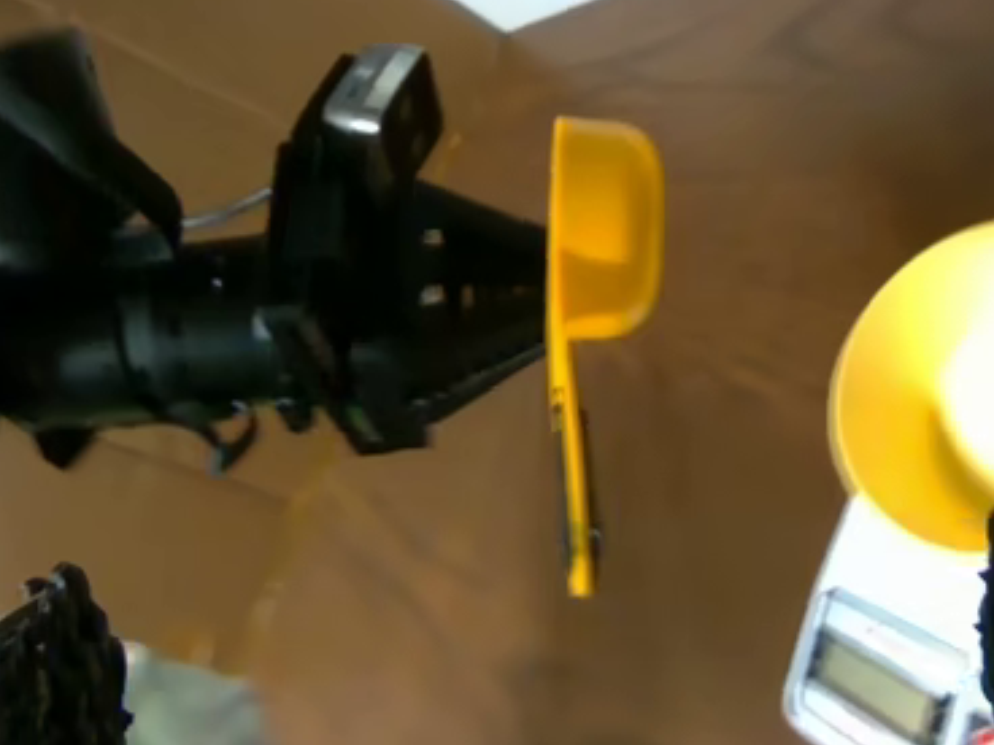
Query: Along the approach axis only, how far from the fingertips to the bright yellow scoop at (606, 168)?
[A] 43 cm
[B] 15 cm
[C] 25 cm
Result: B
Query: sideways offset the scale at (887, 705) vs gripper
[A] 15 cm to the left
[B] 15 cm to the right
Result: B
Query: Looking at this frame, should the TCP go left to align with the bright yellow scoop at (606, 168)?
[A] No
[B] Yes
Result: A
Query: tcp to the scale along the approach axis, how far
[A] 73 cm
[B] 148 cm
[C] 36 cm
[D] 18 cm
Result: D
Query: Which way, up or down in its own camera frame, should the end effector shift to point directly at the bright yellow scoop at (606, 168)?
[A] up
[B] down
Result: A
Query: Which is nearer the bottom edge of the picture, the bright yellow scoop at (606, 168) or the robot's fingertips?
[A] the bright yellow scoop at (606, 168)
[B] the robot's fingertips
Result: B
